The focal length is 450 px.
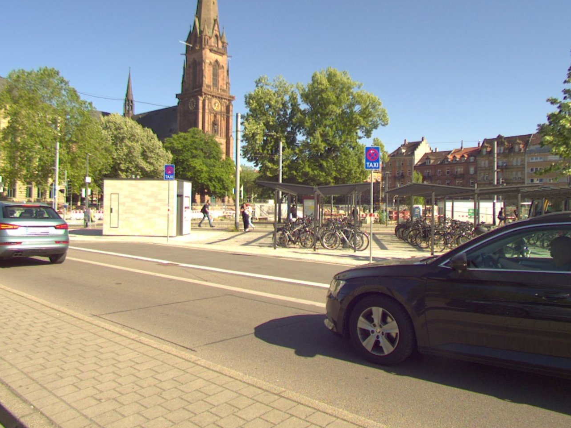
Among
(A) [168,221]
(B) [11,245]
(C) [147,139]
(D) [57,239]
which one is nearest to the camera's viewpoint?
(B) [11,245]

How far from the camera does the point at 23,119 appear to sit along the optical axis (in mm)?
62954

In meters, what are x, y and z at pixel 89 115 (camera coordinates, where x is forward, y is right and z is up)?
(66.03, -29.46, 14.28)

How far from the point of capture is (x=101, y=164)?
213 feet

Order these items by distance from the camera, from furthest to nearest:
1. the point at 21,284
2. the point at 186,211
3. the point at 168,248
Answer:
the point at 186,211 > the point at 168,248 > the point at 21,284

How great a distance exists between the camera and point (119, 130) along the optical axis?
71733mm

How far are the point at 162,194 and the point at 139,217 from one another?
1621mm

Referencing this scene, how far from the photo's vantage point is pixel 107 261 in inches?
520

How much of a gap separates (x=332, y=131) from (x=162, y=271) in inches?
1953

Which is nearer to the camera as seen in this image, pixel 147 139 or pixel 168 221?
pixel 168 221

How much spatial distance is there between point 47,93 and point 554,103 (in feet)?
213

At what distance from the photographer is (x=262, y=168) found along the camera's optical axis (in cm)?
6434

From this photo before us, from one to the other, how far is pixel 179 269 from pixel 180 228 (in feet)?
40.5

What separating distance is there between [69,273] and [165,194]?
12.0m

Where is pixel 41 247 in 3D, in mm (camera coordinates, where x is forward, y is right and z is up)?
(10347, -5651, -736)

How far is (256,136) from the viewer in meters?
59.2

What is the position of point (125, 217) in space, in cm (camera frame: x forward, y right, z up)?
(2232, -804, -17)

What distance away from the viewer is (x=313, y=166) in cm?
5975

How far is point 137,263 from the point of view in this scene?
1275 cm

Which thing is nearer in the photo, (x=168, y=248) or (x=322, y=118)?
(x=168, y=248)

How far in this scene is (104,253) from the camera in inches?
605

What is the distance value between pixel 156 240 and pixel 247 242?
4.31m

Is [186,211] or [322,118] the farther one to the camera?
[322,118]
